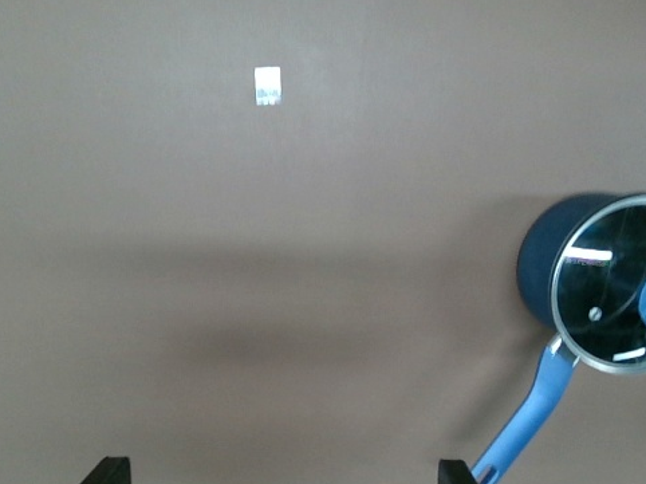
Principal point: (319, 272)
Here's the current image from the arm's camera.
Q: Starting at the gripper's fingertips, how far do you go along each camera axis (x right, y down, z forward) to get to the small pale scrap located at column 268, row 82? Answer in centimeters as x, y, z.
A: (-3.8, -24.6, 33.7)
Q: Express the lid's location in a fingertip-centered frame whose axes match the camera (x right, y down, z forward). Units: centimeters.
A: (30.2, -5.8, 30.6)
